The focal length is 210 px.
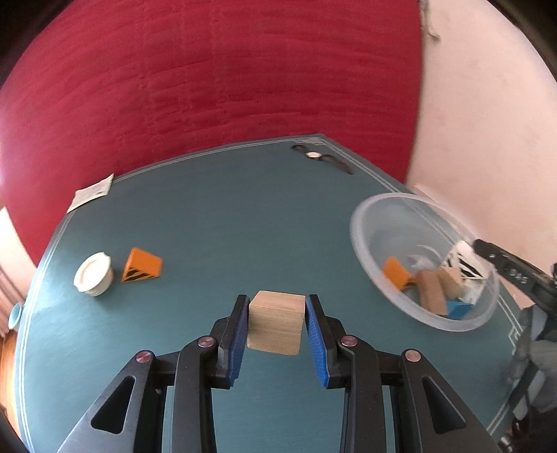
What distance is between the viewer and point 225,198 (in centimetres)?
34.1

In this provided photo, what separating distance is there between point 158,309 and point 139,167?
47.1 cm

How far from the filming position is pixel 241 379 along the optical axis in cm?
15.1

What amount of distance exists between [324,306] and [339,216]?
149 millimetres

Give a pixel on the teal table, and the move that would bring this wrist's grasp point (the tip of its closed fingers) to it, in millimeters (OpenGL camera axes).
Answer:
(227,216), offset (-77, 75, -177)

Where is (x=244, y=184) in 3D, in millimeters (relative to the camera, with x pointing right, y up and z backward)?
(-64, 107, -373)

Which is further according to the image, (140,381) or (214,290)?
(214,290)

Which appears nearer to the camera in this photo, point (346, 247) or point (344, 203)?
point (346, 247)

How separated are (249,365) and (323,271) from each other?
0.127m

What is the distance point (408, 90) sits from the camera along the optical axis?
564 millimetres

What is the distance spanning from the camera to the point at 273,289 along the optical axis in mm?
217

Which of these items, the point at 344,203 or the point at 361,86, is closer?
the point at 344,203

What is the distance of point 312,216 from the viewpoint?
0.302 m

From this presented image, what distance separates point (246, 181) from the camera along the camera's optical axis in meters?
0.382

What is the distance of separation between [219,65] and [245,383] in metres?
0.627

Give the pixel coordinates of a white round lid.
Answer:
[93, 275]

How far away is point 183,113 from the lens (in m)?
0.441

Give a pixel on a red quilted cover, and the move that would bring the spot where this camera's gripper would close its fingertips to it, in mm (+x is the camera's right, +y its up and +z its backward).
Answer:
(208, 87), offset (-182, 436, -290)

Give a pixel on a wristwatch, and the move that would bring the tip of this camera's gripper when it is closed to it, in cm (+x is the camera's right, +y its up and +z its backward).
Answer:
[320,157], offset (9.1, 22.8, -31.6)

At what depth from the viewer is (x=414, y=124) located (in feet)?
2.225

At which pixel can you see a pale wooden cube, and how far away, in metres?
(275, 324), 0.107 metres

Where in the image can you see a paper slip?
[92,191]

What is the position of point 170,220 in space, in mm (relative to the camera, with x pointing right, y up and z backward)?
(-171, 37, -304)
